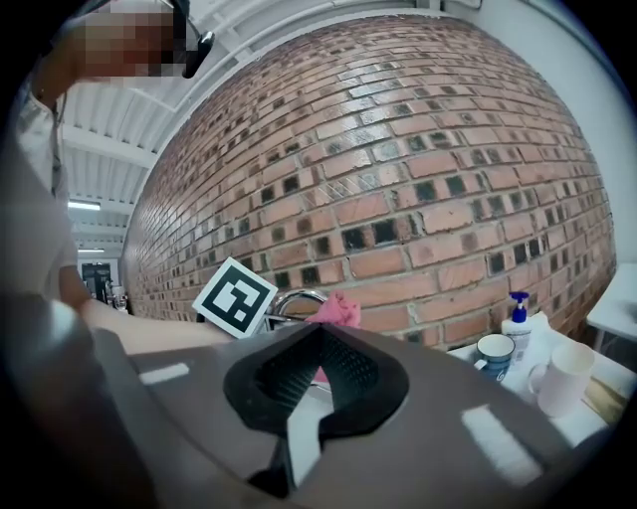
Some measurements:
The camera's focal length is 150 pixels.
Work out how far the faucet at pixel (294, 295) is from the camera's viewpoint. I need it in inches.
10.4

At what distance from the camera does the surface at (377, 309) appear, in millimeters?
297

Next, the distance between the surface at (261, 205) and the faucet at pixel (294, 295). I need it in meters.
0.281

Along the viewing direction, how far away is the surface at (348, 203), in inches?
12.6

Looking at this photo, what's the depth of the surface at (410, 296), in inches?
10.8

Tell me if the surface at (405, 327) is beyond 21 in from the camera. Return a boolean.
False

